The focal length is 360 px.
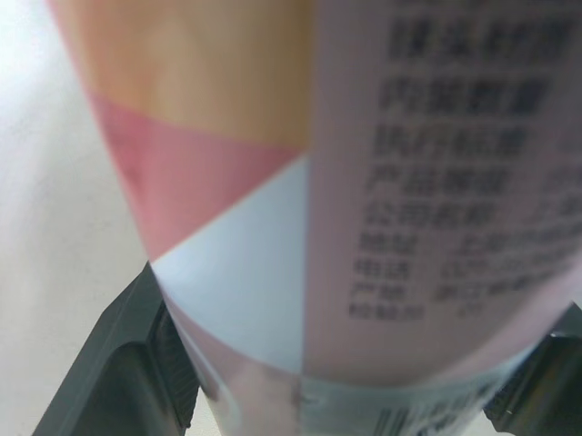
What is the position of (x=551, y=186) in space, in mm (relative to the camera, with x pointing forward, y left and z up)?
(44, -32, 4)

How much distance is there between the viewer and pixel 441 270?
4.8 cm

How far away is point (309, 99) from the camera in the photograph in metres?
0.040

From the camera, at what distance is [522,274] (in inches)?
2.01

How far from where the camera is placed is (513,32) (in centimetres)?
3.6

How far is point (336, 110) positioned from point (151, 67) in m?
0.024

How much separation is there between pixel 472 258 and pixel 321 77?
0.102 ft

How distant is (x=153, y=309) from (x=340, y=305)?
3.4 centimetres

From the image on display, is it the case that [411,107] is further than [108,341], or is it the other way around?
[108,341]

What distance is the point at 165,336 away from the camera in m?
0.063

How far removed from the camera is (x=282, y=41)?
0.123 feet

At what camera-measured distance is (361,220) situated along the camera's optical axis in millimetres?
45

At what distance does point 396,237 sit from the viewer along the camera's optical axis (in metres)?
0.046

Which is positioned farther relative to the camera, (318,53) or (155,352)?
(155,352)

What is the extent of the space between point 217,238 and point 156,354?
0.026m

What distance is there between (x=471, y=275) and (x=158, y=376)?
0.055 m

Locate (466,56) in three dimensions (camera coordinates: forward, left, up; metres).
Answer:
(0.037, -0.018, 0.017)

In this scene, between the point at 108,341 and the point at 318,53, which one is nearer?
the point at 318,53

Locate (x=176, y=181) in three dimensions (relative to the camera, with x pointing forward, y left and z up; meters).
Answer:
(0.050, 0.016, 0.005)

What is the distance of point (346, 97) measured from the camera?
3.9 centimetres

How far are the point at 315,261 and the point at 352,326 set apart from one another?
13 millimetres
